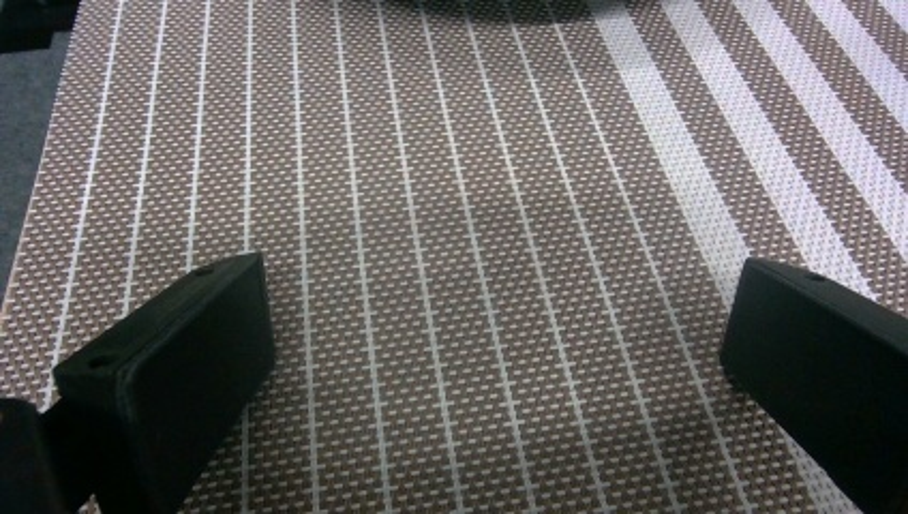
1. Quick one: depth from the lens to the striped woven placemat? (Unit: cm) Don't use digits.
Eleven centimetres.
